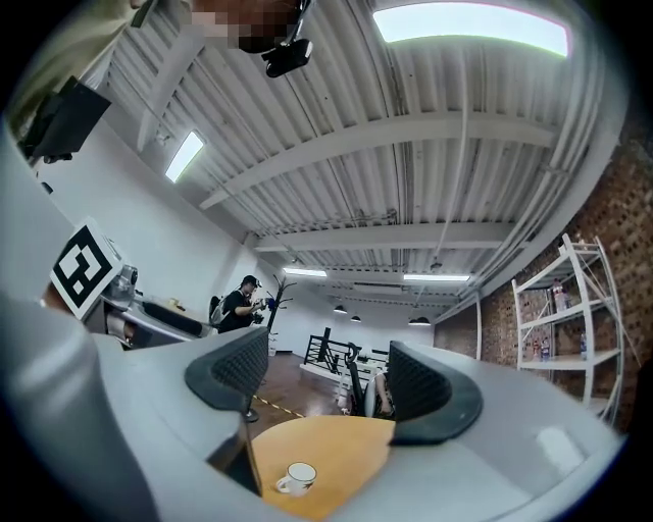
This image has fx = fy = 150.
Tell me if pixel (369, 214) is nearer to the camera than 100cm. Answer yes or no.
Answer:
no
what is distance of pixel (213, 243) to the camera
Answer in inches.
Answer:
114.0
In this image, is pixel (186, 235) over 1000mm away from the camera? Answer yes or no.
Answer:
yes
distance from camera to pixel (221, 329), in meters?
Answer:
1.571
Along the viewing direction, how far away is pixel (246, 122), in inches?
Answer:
51.2
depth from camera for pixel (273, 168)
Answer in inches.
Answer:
61.5
